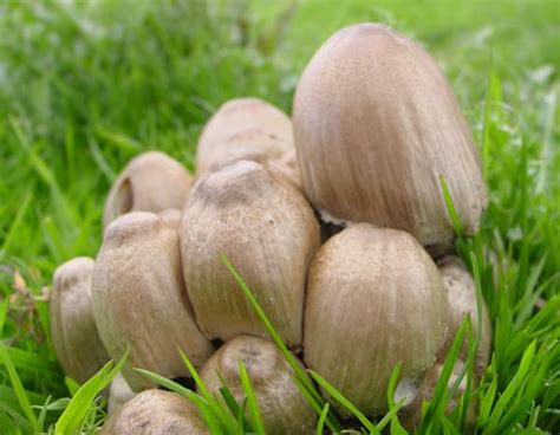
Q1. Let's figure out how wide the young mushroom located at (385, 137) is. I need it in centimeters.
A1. Width-wise, the young mushroom located at (385, 137) comes in at 4.4 centimeters.

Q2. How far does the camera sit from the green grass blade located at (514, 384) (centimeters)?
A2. Measured from the camera, the green grass blade located at (514, 384) is 26.2 centimeters away.

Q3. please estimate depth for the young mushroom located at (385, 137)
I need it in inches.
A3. The young mushroom located at (385, 137) appears at a camera distance of 11.1 inches.

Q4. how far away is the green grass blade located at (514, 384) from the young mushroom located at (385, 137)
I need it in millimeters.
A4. The distance from the young mushroom located at (385, 137) to the green grass blade located at (514, 384) is 68 millimeters.

